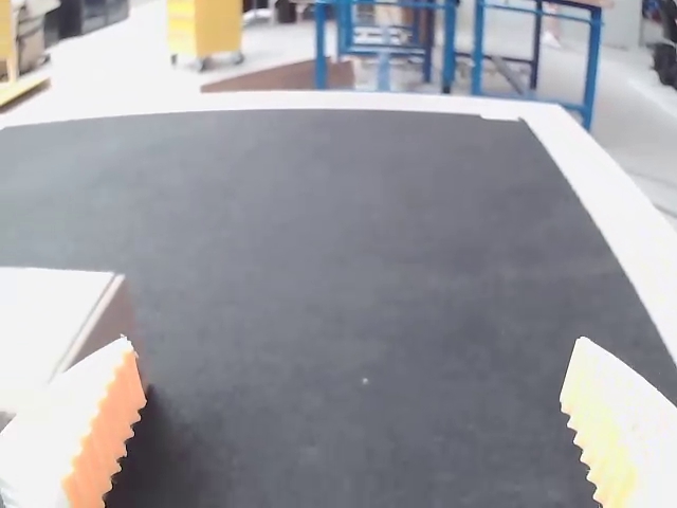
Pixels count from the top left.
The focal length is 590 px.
Q1. Using depth, how far is the surface at (504, 187) from the surface at (44, 49)?
A1. 6859mm

Q2. depth check: the surface at (499, 188) vs the surface at (379, 102), which is farther
A2. the surface at (379, 102)

Q3. What's the z-distance of the surface at (453, 219) from the camera?
A3. 594mm

Q4. Give the 3D distance separating the surface at (46, 41) and the surface at (416, 260).
A4. 7196mm

Q5. Give me the depth of the surface at (46, 41).
A5. 5883mm

Q6. Please report the distance between the lens and the surface at (44, 49).
A6. 5714mm

